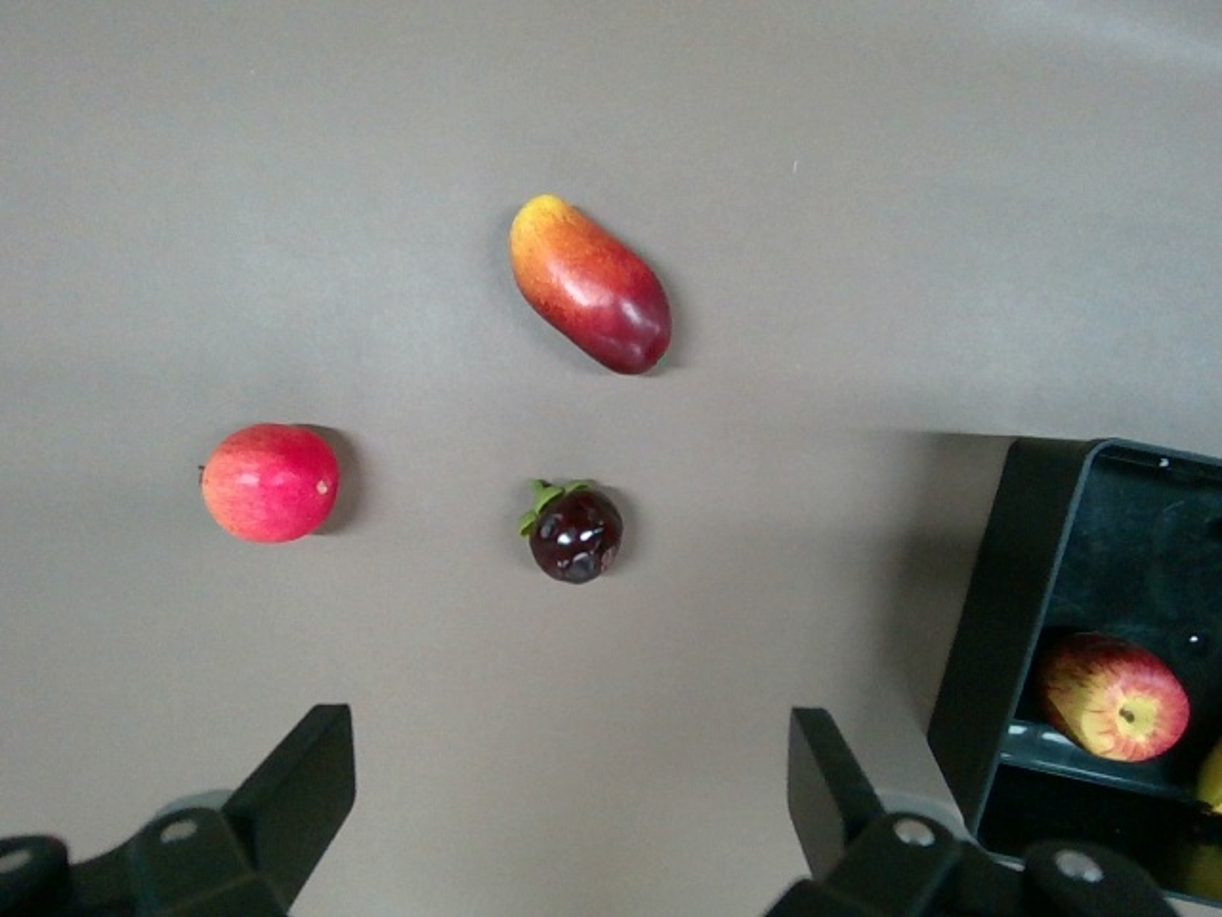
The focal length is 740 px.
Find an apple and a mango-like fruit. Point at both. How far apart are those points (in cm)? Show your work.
Apple: pixel (270, 482), depth ~ 44.5 cm
Mango-like fruit: pixel (592, 287), depth ~ 42.3 cm
Difference across the image ~ 22.5 cm
Depth difference = 44.5 - 42.3 = 2.2 cm
Straight-line distance = sqrt(difference across the image**2 + depth difference**2) = sqrt(22.5**2 + 2.2**2) = 22.6 cm
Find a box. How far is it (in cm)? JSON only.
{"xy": [1104, 526], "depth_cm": 48.0}
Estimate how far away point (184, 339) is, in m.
0.503
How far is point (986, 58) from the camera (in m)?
0.446
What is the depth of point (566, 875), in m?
0.548
